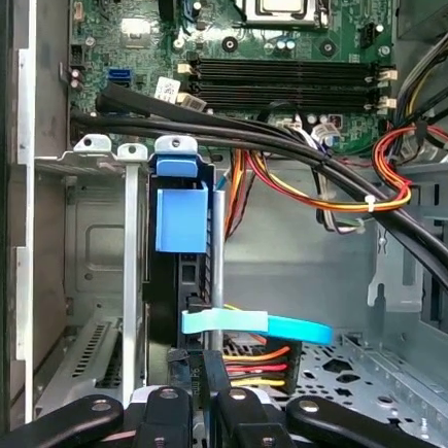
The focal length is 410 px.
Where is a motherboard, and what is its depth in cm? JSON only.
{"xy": [231, 35], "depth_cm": 30.6}
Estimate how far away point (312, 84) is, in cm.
30.6
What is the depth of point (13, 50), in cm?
15.2
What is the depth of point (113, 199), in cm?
32.1
